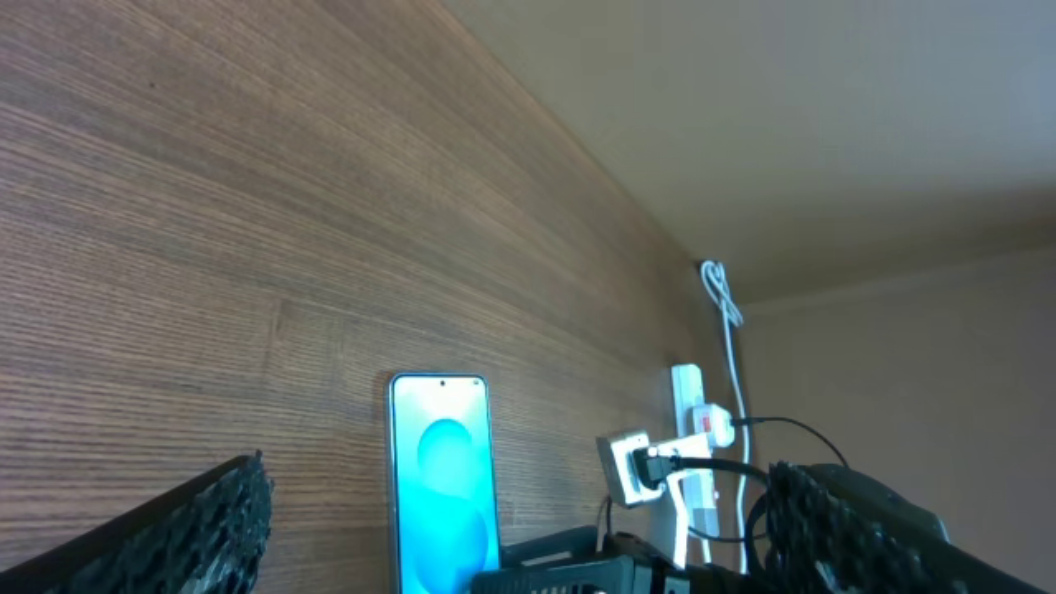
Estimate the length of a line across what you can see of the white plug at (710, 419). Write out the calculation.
Actual size: about 6.1 cm
Endpoints: (696, 405), (732, 442)
Apparent size = sqrt((732 - 696)^2 + (442 - 405)^2) = 52 px
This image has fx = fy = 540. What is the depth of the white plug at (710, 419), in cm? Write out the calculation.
Distance = focal length * actual size / apparent size = 540 * 6.1 / 52 = 63.3 cm
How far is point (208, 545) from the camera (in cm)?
7.9
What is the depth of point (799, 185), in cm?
68.8
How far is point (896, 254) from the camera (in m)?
0.87
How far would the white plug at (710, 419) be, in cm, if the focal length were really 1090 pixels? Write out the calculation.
Distance = focal length * actual size / apparent size = 1090 * 6.1 / 52 = 127.9 cm
